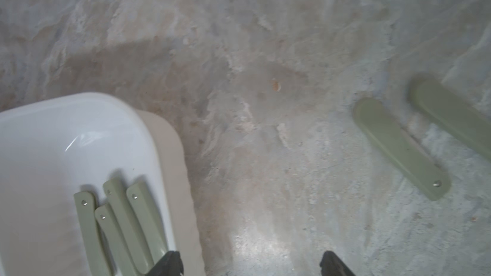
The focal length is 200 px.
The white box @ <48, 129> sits 22cm from the gripper's fingertips.
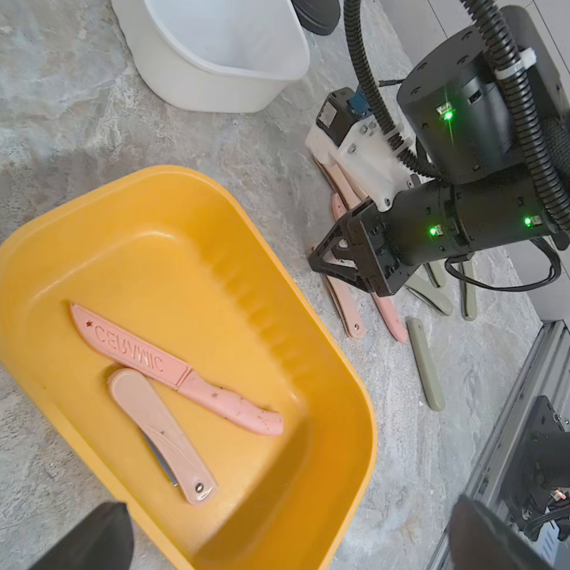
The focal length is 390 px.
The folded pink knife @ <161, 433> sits 18cm from the gripper's fingertips.
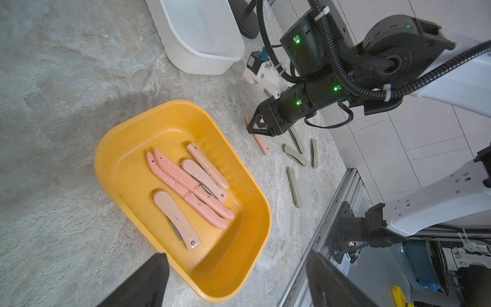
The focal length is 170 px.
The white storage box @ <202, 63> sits 30cm from the gripper's fingertips.
